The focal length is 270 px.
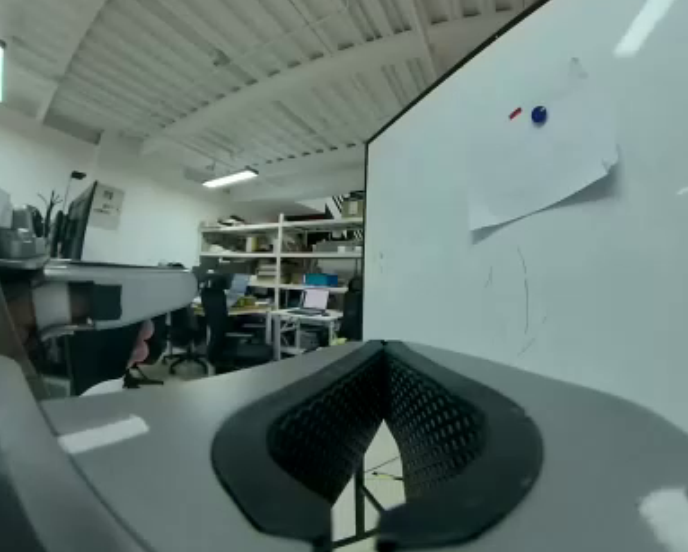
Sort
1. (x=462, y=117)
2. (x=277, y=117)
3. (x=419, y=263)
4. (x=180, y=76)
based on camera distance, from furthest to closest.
(x=277, y=117), (x=180, y=76), (x=419, y=263), (x=462, y=117)

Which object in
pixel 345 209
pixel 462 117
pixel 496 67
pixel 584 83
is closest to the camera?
pixel 584 83

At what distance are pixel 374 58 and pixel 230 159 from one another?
2.829m

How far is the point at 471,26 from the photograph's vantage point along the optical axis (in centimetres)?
116.4

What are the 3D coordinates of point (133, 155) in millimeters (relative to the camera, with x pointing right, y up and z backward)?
(-3104, 1541, -3226)

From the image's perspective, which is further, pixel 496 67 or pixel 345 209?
pixel 345 209

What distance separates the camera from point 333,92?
83.72 inches

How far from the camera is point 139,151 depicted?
3276mm

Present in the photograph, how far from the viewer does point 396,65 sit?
1.725 meters

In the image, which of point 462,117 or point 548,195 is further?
point 462,117

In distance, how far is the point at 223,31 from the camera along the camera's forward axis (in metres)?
1.445

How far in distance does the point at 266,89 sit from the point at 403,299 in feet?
7.535

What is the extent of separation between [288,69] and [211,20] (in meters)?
0.743

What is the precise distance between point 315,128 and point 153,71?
1.804m

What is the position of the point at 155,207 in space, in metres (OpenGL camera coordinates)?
(-2.811, 0.869, -3.593)

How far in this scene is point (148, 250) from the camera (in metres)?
3.599

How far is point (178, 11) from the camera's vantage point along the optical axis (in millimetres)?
1222

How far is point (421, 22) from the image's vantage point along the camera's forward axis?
112.8 cm

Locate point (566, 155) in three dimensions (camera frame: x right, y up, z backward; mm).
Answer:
(324, 161, -288)

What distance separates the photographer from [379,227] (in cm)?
81.4

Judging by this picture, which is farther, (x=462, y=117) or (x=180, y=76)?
(x=180, y=76)

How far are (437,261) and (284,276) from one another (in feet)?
10.363

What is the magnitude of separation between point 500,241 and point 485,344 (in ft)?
0.622
